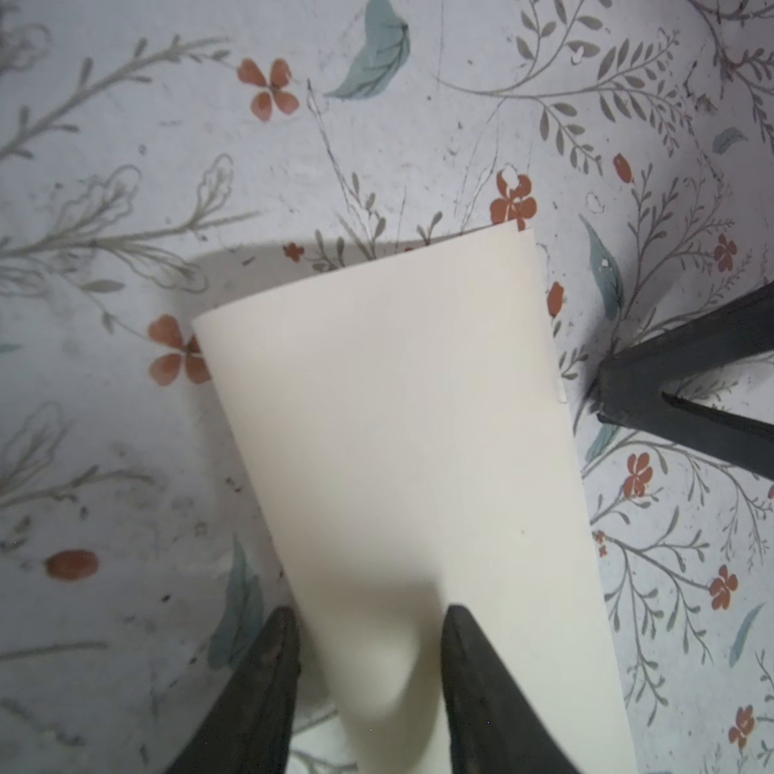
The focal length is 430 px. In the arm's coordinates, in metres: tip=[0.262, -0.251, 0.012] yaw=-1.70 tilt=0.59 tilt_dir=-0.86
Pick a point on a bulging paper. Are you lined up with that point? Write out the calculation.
Bulging paper: pixel (410, 436)
Going straight down, the gripper lands at: (366, 633)
Offset right in the image ≈ 0.011 m
Offset up in the image ≈ 0.039 m
Image right, in the arm's axes = (cos(yaw), sin(yaw)) = (cos(-1.70), sin(-1.70)) = (-0.129, -0.992)
Image up, in the arm's axes = (-sin(yaw), cos(yaw)) = (0.992, -0.129)
Move = offset right · image right + offset up · image up = 0.011 · (-0.129, -0.992) + 0.039 · (0.992, -0.129) = (0.037, -0.016) m
New position = tip + move = (0.262, -0.251) + (0.037, -0.016) = (0.299, -0.267) m
Length of the move = √(0.037² + (-0.016)²) = 0.040 m
Lined up (within 0.02 m)? 0.040 ≥ 0.02, so no
